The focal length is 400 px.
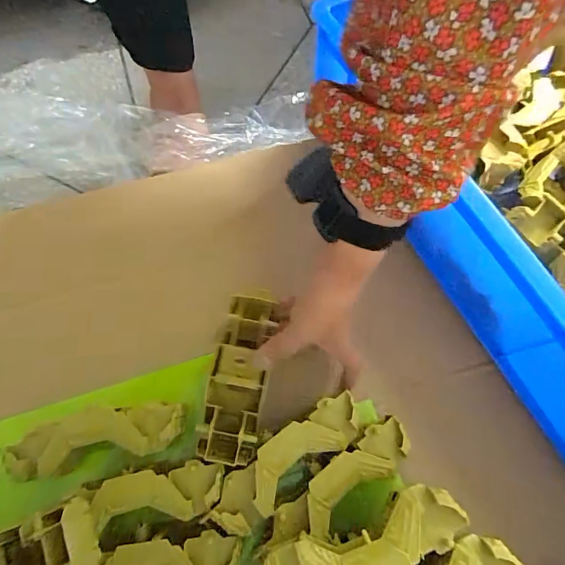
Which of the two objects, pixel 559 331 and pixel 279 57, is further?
pixel 279 57

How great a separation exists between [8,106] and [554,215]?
818mm

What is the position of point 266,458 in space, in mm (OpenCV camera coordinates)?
(-14, 159, 360)

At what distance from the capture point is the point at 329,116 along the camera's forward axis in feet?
0.795

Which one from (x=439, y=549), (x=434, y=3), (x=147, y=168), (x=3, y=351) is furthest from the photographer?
(x=147, y=168)

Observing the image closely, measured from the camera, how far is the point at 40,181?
620 millimetres

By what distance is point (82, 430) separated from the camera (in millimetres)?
375

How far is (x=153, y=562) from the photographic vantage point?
13.32 inches

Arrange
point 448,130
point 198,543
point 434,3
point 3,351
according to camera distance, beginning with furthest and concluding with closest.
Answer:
point 3,351, point 198,543, point 448,130, point 434,3

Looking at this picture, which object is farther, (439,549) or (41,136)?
(41,136)

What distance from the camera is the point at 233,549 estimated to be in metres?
0.345

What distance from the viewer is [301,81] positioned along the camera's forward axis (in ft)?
2.366

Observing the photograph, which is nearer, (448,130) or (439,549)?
(448,130)

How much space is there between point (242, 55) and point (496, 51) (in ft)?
2.323

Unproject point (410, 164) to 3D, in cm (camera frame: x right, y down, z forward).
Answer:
(7.8, -7.2, 24.3)

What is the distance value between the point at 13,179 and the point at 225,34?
478 millimetres

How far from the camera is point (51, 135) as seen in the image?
638 millimetres

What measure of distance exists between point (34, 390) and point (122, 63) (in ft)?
1.888

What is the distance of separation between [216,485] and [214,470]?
0.015 m

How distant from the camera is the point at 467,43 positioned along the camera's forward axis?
0.195 m

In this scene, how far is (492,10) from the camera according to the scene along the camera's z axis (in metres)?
0.187

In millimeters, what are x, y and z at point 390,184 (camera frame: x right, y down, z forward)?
(67, -61, 249)

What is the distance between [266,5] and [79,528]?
2.944 feet
